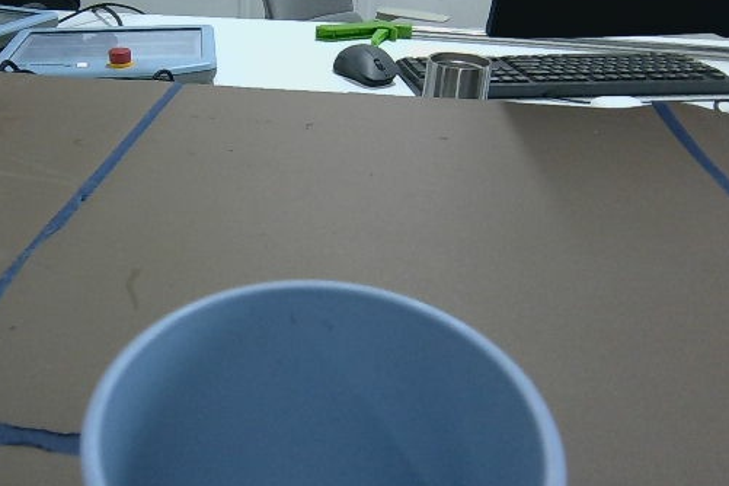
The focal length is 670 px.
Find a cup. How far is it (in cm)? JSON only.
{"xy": [379, 411], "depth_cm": 16.9}
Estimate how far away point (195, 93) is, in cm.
58.1
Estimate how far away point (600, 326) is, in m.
0.307
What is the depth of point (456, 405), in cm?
15.1
